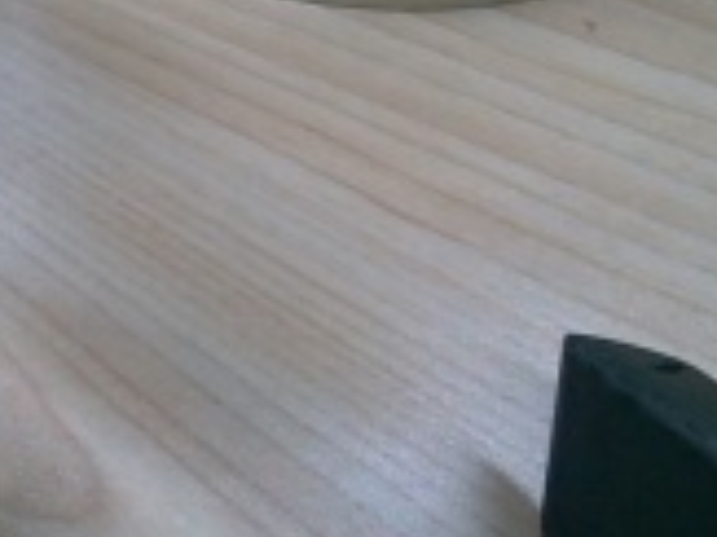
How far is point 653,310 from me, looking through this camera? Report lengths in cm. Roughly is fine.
13 cm
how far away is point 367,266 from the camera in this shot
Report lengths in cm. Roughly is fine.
13 cm
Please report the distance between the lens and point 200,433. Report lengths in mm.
111 mm
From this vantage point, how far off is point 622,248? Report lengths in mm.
136 mm
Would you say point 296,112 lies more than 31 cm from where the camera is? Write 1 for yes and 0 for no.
0
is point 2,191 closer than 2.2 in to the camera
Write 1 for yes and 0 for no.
0
